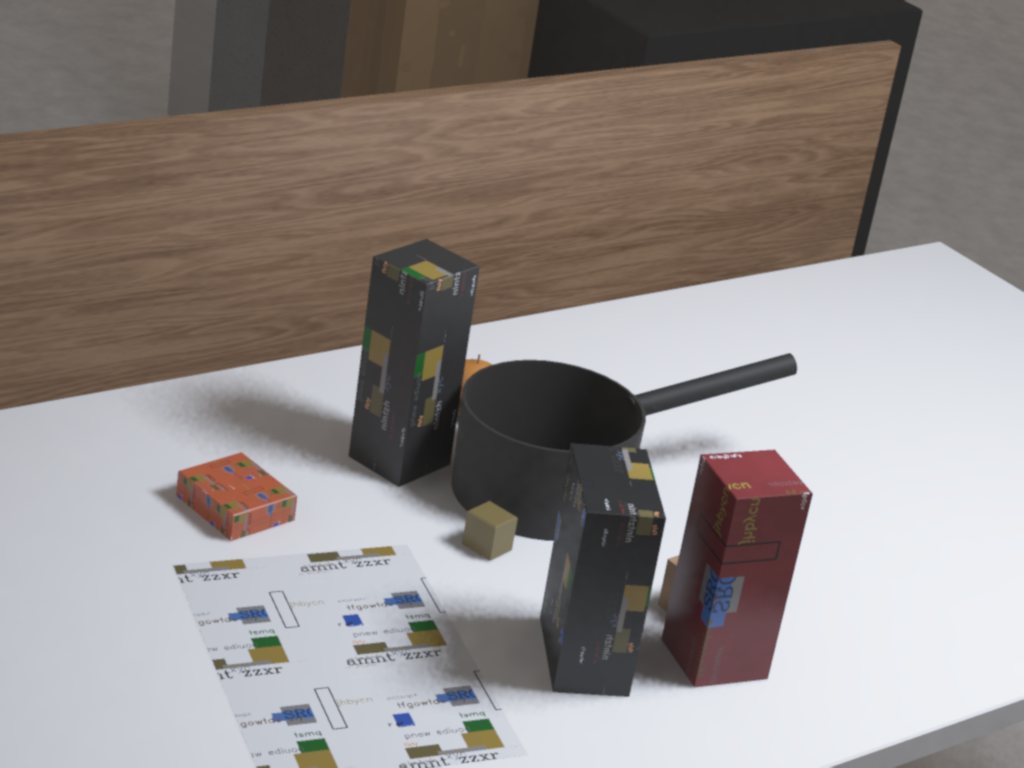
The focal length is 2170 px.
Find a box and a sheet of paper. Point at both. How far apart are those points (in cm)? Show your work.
Box: pixel (236, 496), depth: about 188.7 cm
Sheet of paper: pixel (344, 662), depth: about 174.3 cm
Difference in the image plane: about 16.4 cm
Depth difference = 188.7 - 174.3 = 14.4 cm
Total distance = sqrt(difference in the image plane^2 + depth difference^2) = sqrt(16.4^2 + 14.4^2) = 21.8 cm
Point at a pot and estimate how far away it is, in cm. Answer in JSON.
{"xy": [559, 421], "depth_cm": 207.2}
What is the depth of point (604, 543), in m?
1.681
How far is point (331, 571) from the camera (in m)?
1.854
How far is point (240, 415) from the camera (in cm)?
206.6
